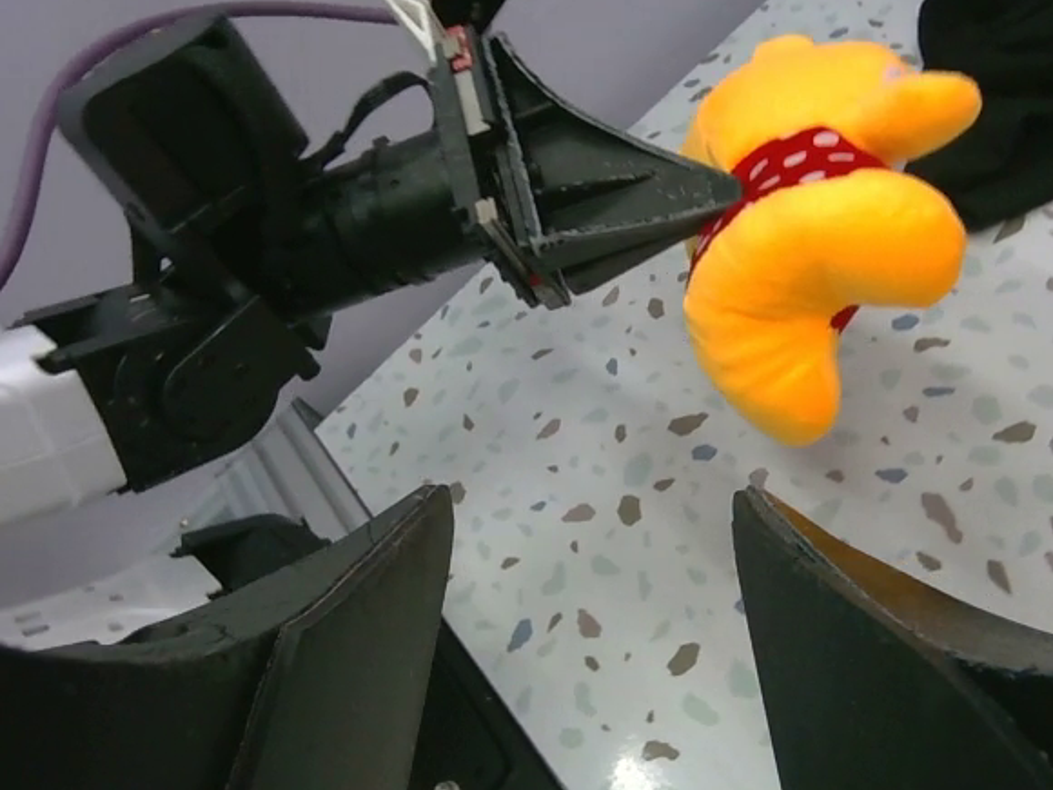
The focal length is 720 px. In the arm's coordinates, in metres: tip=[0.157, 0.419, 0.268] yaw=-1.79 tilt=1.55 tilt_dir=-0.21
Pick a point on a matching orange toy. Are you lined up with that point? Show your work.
Matching orange toy: pixel (832, 233)
Spot straight below the gripper: (815, 762)
Gap right in the image ≈ 0.065 m
Gap up in the image ≈ 0.100 m
Image right, in the arm's axes = (cos(yaw), sin(yaw)) = (cos(-1.79), sin(-1.79)) = (-0.217, -0.976)
Image up, in the arm's axes = (-sin(yaw), cos(yaw)) = (0.976, -0.217)
Move = gap right × image right + gap up × image up = 0.065 × (-0.217, -0.976) + 0.100 × (0.976, -0.217) = (0.083, -0.085) m
Goal = tip + move = (0.157, 0.419) + (0.083, -0.085) = (0.240, 0.334) m
Distance to move = √(0.083² + (-0.085)²) = 0.119 m
Lined up (within 0.02 m)? 0.119 ≥ 0.02, so no
